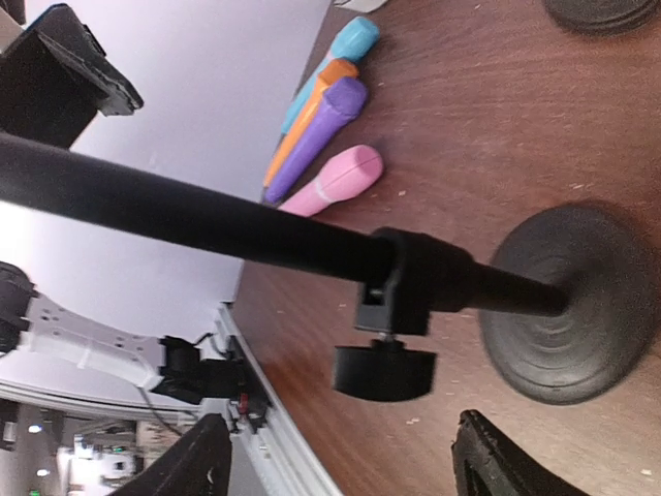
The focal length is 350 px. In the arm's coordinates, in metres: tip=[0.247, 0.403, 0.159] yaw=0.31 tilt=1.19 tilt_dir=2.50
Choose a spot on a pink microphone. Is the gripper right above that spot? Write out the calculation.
Pink microphone: pixel (354, 169)
Where the gripper would land: (536, 398)
Error right in the picture ~ -0.113 m
Error up in the picture ~ 0.206 m
Picture right, in the arm's axes = (cos(yaw), sin(yaw)) = (cos(0.31), sin(0.31)) = (0.952, 0.305)
Picture up, in the arm's axes = (-sin(yaw), cos(yaw)) = (-0.305, 0.952)
Move = error right * picture right + error up * picture up = -0.113 * (0.952, 0.305) + 0.206 * (-0.305, 0.952) = (-0.170, 0.162) m
New position = tip + move = (0.247, 0.403) + (-0.170, 0.162) = (0.077, 0.565) m
Length of the move = sqrt((-0.170)**2 + 0.162**2) = 0.235 m
Lined up (within 0.02 m)? 0.235 >= 0.02, so no
